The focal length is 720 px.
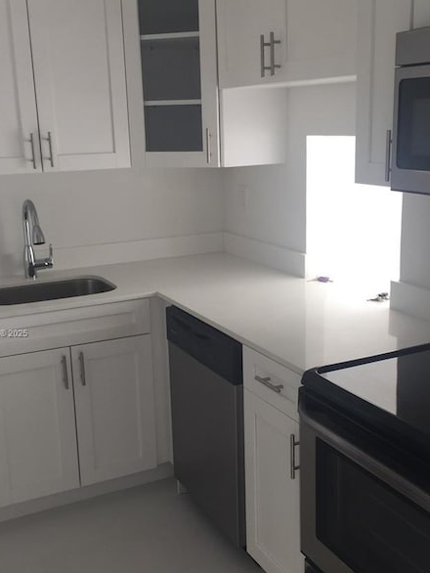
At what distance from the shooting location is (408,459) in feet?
4.92

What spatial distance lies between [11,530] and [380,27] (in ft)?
7.35

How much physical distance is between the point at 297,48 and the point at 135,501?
1885 mm

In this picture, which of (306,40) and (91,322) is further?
(91,322)

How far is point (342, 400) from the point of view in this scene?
1.72 metres

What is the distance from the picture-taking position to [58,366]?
9.07 ft

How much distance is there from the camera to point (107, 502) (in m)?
2.99

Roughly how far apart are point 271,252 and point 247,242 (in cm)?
23

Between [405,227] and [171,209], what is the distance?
1.43 metres

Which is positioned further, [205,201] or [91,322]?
[205,201]

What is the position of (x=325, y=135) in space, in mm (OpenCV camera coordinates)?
(423, -574, 2778)

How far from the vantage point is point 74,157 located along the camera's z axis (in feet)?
9.78

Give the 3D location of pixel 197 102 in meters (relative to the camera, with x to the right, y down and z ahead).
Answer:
(-0.07, -0.74, 2.94)

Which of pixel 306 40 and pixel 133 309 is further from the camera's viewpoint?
pixel 133 309

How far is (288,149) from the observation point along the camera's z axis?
9.93 feet

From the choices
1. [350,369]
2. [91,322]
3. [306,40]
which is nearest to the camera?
[350,369]

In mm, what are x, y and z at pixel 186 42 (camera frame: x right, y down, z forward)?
(-115, -970, 2928)

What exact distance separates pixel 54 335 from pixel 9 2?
1.26 meters

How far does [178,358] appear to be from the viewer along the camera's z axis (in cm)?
273

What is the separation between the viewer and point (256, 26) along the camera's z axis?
2.58m

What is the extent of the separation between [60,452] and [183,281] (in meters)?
0.86

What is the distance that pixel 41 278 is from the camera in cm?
314

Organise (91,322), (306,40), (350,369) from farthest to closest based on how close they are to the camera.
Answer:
(91,322)
(306,40)
(350,369)
